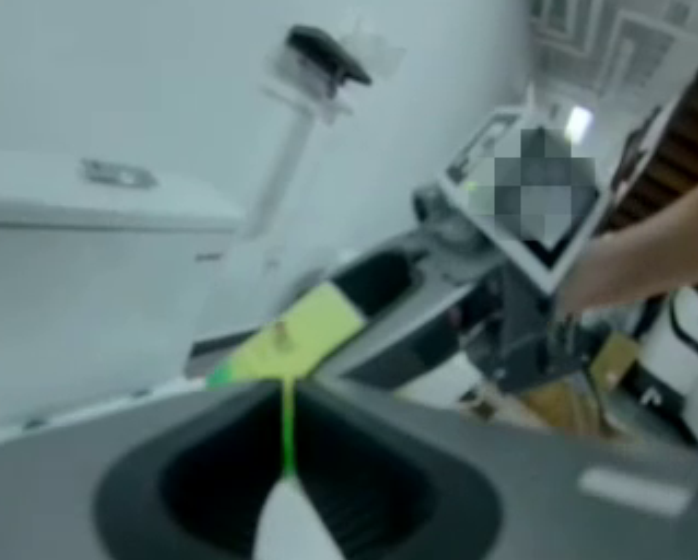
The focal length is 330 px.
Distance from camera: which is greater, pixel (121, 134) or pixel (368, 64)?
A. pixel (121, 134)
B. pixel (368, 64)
B

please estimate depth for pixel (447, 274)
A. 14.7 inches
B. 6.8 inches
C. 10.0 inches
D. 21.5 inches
B

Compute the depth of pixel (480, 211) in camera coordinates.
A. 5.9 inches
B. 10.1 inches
A

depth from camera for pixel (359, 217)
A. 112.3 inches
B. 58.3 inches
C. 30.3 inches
B

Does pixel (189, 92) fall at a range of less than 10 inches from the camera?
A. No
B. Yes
A

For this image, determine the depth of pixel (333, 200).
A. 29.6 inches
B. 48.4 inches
B

